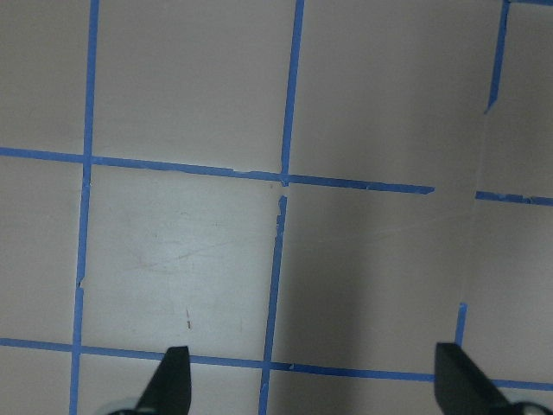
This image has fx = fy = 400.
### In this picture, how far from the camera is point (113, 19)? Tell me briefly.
It's 46.8 centimeters away.

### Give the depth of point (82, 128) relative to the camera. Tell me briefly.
That's 47.9 centimeters.

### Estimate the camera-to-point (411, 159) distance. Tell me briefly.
48.8 centimeters or so.

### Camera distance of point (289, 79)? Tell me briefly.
Maybe 47.7 centimeters.

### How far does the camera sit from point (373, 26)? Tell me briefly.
Around 47.2 centimeters.

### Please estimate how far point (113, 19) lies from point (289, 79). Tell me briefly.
Close to 21.6 centimeters.

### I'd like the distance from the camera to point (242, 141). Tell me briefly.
It's about 48.3 centimeters away.

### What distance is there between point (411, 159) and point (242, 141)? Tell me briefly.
They're about 20.7 centimeters apart.

